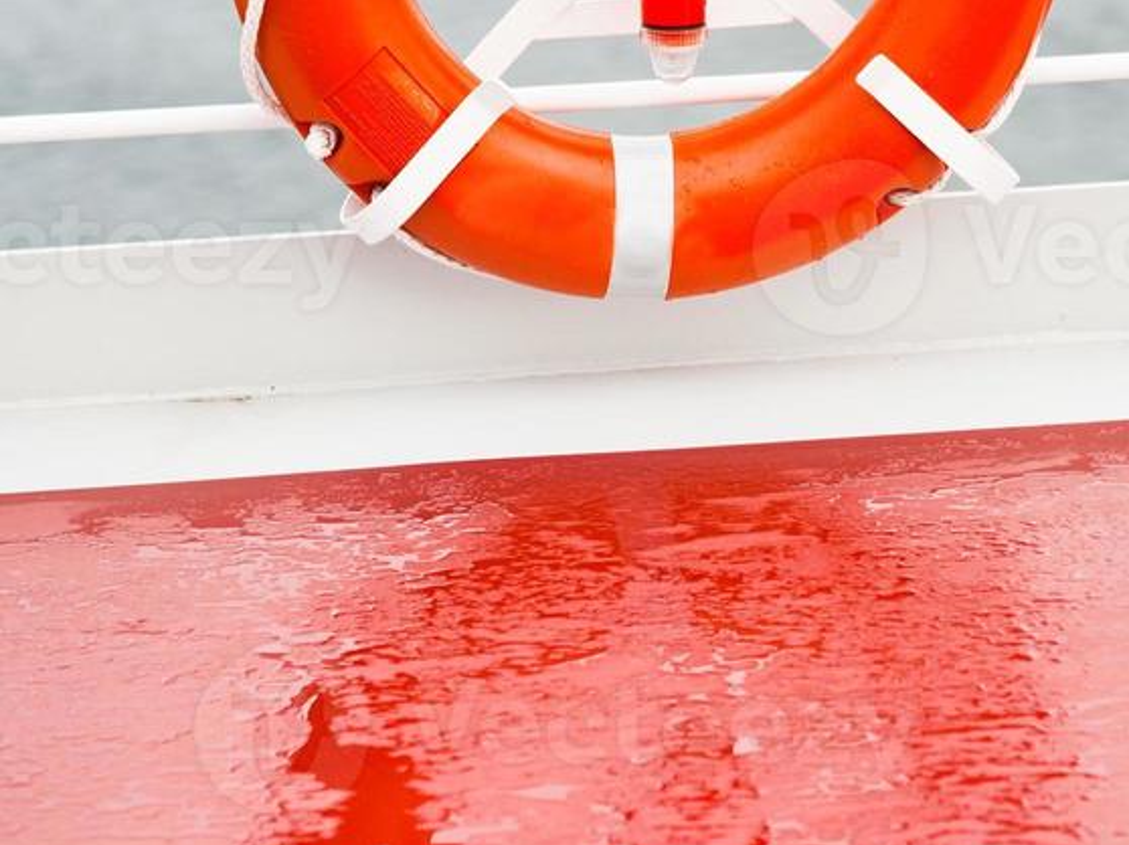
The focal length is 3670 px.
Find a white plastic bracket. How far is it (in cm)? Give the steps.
Position in the image: (429, 164)
Edge pixels: (359, 237), (504, 87)
Size in the image = √((504 − 359)² + (237 − 87)²) = 209 px
Physical size ≈ 18.4 cm
Depth = focal length × physical size / size in the image = 3670 × 18.4 / 209 = 323.1 cm
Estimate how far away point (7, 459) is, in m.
3.34
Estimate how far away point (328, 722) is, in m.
2.89
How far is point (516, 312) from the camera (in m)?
3.46
